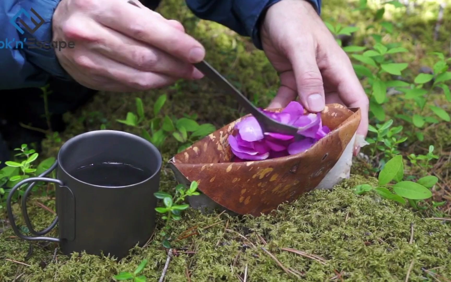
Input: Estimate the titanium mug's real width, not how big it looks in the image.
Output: Around 3.8 inches, I'd say.
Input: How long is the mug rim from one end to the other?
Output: I'd put the mug rim at 3.3 inches.
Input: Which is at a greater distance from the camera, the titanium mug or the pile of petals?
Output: Farther: the pile of petals
